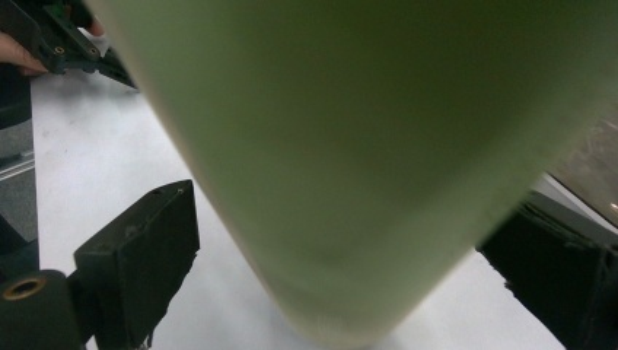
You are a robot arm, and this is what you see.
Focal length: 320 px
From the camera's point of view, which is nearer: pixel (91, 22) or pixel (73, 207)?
pixel (73, 207)
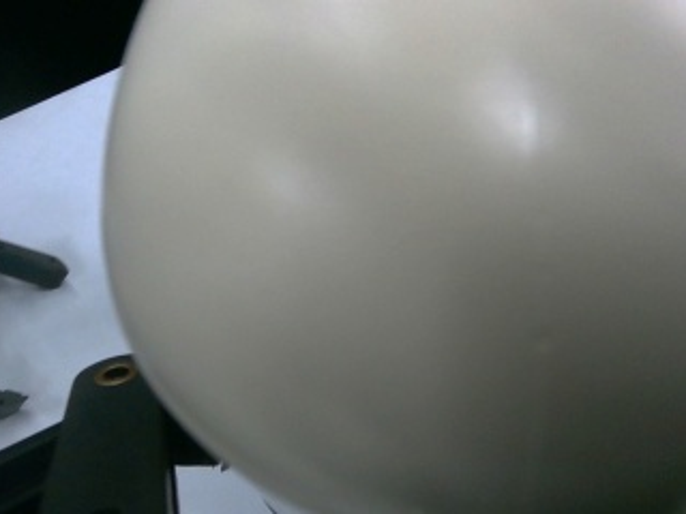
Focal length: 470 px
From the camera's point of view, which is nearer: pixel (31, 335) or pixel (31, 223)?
pixel (31, 335)
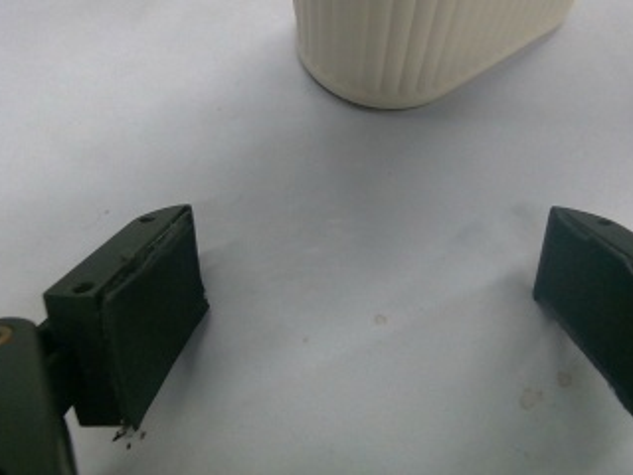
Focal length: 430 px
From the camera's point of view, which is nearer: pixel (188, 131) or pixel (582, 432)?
pixel (582, 432)
